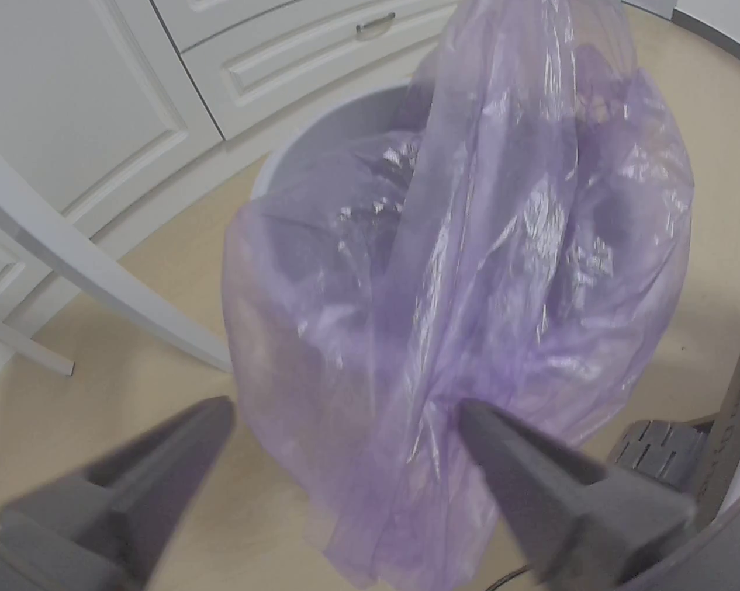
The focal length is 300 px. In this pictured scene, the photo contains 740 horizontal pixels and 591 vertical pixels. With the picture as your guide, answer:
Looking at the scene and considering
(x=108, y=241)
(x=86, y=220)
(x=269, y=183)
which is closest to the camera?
(x=269, y=183)

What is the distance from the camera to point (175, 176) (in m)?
0.47

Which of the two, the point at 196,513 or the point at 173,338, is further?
the point at 196,513

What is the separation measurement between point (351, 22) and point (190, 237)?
538 mm

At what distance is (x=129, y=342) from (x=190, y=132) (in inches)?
14.95

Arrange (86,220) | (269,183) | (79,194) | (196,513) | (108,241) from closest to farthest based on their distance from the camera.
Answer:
(269,183) < (196,513) < (79,194) < (86,220) < (108,241)

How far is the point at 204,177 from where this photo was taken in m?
0.51

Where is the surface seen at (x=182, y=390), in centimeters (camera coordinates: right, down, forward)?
(-25.3, 13.8, 36.7)

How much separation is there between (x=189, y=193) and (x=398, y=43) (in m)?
0.58

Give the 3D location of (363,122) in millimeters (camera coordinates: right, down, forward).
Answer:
(-4, -139, 219)

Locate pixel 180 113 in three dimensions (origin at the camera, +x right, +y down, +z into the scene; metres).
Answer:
(-0.318, -0.300, 0.393)

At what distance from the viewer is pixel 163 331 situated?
0.816ft

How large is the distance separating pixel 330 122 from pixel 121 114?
0.41m

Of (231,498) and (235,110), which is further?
(235,110)

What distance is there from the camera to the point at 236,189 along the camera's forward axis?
0.54 metres

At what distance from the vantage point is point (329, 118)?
202 mm

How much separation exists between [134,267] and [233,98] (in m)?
0.38

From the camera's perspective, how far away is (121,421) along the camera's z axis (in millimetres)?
351

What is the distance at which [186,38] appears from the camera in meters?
0.31

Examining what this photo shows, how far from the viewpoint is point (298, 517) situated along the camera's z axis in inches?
11.34

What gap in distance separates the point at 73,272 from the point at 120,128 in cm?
36.6

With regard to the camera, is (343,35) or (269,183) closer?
(269,183)

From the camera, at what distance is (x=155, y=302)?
22.9 centimetres
